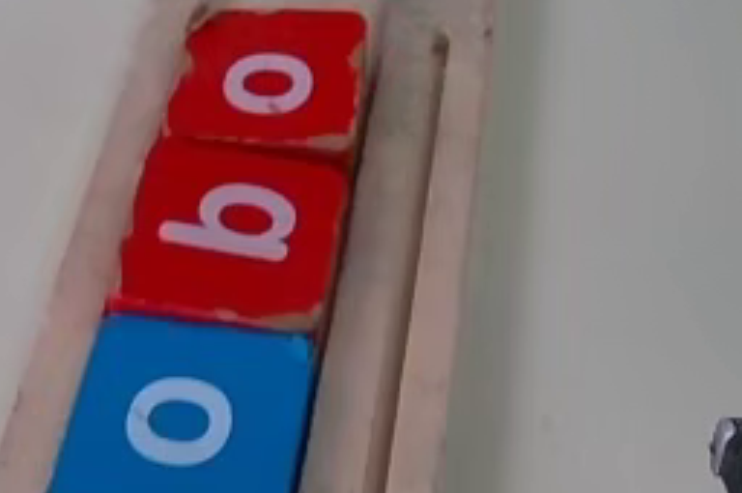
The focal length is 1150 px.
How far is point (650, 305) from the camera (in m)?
0.167
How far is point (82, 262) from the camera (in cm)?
17.4
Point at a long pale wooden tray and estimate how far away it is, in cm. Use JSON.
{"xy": [421, 398], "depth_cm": 15.9}
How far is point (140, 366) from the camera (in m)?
0.161
